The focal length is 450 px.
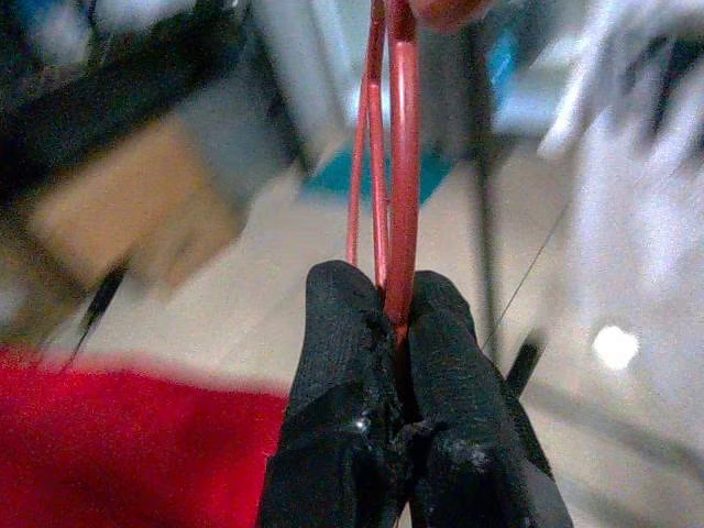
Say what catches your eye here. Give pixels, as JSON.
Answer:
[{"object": "red hanger", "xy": [399, 144]}]

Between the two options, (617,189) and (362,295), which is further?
(617,189)

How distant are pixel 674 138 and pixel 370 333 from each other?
1.381ft

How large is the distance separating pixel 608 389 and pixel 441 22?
0.935 meters

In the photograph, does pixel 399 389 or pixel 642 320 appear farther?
pixel 642 320

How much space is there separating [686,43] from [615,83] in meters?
0.088

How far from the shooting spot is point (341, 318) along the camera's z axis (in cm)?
7.2

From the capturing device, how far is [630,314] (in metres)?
0.495

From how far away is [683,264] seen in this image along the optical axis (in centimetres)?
39.0

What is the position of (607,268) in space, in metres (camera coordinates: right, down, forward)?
(0.302, 0.010, 0.515)

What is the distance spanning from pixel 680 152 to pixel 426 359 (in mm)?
416

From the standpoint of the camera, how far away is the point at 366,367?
0.210 feet

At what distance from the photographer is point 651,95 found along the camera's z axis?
0.380 m

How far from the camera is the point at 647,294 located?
455 mm

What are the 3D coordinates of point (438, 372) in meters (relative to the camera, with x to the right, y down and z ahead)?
(0.013, 0.017, 0.065)

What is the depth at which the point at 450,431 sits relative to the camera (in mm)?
58

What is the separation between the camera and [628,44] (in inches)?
14.97

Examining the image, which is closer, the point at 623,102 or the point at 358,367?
the point at 358,367
